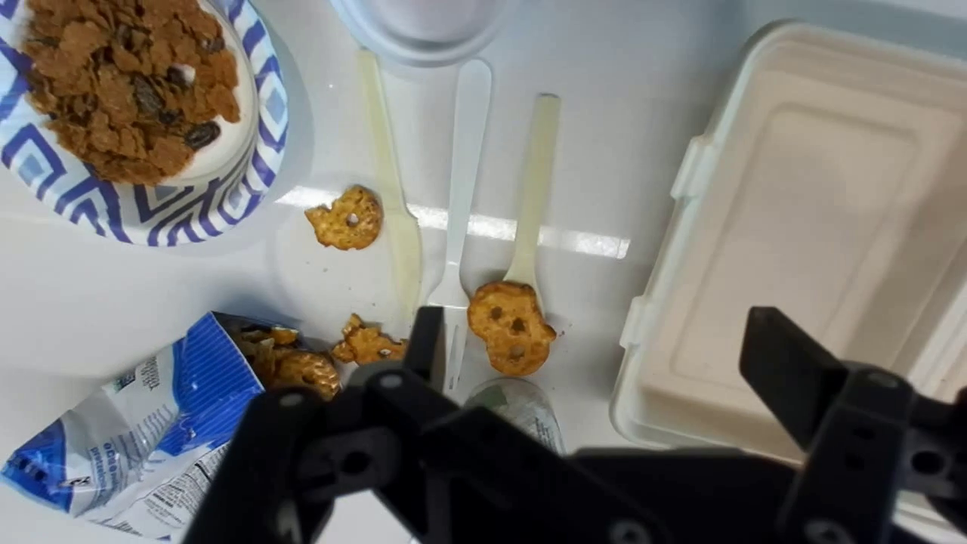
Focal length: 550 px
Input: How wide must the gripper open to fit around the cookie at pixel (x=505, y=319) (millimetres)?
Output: about 36 mm
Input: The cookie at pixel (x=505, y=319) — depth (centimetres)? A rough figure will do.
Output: about 32 cm
